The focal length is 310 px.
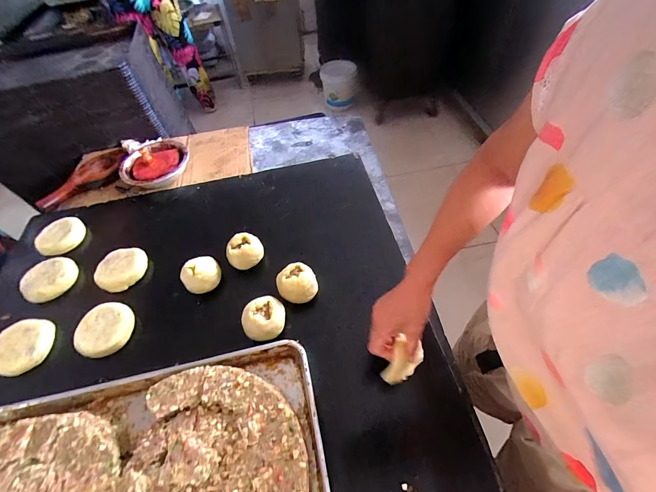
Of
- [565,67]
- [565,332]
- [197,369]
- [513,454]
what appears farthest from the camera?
[513,454]

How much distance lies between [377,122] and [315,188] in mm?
1522

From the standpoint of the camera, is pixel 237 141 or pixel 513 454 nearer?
pixel 513 454

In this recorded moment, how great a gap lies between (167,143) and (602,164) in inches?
39.39

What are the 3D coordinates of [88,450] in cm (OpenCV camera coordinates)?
(-34.5, 29.4, 44.3)

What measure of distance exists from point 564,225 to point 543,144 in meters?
0.067

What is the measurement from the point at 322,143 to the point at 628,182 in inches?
33.32

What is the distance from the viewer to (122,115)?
37.99 inches

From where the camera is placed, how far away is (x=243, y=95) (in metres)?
2.454

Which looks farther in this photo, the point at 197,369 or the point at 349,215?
the point at 349,215

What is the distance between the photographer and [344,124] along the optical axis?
102.7 cm

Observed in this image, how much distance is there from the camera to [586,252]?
0.232 meters

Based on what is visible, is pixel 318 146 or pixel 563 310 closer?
pixel 563 310

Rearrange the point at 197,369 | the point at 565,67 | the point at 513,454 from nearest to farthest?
the point at 565,67 < the point at 197,369 < the point at 513,454

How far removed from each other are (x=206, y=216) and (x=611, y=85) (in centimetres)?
74.5

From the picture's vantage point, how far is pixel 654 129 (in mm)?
182

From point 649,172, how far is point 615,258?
2.44 inches

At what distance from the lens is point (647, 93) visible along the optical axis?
181 millimetres

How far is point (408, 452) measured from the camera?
1.882 feet

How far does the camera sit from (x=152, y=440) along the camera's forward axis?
445mm

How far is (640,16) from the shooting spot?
0.577 ft

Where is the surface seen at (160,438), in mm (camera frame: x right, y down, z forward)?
(-242, 278, 446)

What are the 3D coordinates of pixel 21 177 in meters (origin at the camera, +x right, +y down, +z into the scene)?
(-1.047, -0.236, 1.049)
